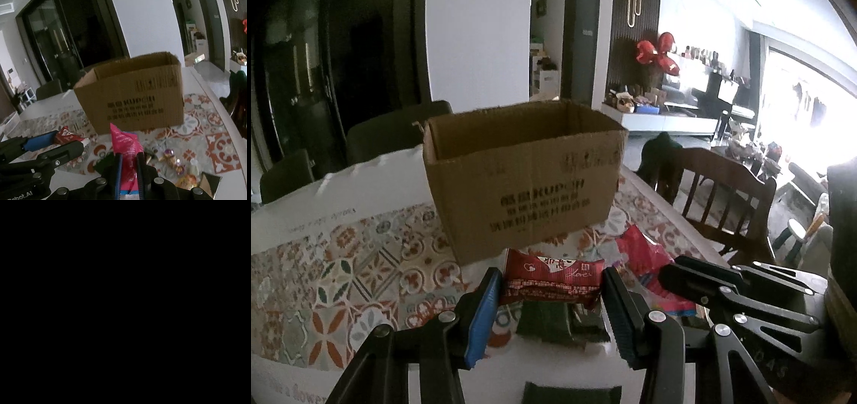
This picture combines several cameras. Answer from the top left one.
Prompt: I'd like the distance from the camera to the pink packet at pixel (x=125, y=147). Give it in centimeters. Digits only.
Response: 11.5

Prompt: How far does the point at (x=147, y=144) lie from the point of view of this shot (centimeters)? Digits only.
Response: 26.8

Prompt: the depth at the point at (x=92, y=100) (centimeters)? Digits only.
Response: 28.3

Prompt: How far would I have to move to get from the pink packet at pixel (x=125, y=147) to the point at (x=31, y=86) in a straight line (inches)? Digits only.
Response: 98.8

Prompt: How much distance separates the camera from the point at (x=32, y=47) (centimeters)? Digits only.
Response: 162.1

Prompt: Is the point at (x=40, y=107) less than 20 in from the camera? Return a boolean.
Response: false

